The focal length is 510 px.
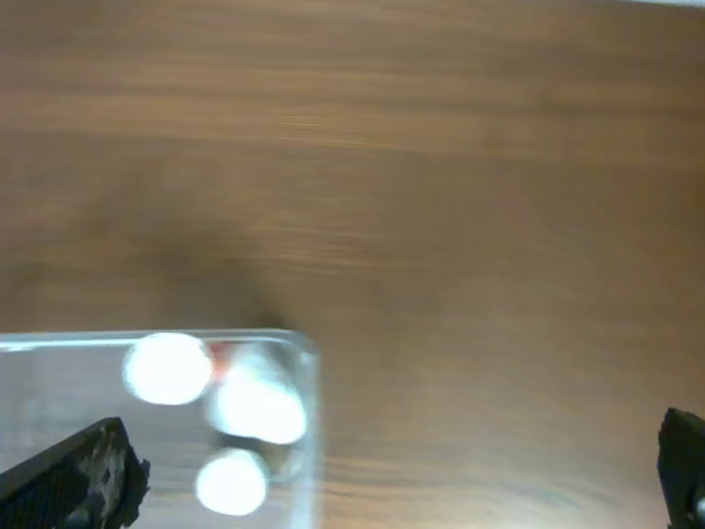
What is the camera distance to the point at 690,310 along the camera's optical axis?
0.403 m

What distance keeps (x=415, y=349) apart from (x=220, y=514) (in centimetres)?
19.1

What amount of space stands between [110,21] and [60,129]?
0.098 m

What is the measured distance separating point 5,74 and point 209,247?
0.217 m

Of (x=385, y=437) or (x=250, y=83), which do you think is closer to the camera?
(x=385, y=437)

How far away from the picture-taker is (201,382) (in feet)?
0.847

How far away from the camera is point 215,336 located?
1.304ft

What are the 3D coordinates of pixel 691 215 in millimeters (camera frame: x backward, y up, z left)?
(-411, 41, -285)

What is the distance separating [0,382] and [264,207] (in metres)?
0.236

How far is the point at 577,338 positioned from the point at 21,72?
1.621ft

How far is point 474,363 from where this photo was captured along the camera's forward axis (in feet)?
1.303

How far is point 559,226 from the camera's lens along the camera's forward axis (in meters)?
0.409

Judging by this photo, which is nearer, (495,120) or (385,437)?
(385,437)

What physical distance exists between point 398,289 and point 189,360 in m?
0.189

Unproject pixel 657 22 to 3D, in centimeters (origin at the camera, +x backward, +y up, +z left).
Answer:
(-42.8, 21.2, -26.7)

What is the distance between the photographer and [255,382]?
0.290m

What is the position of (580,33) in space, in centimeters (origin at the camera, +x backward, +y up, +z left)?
(-42.6, 19.9, -19.7)

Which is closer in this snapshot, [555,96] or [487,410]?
[487,410]

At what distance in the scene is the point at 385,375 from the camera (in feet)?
1.298

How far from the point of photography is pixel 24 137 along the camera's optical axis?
1.349 ft

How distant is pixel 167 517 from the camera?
1.260 ft
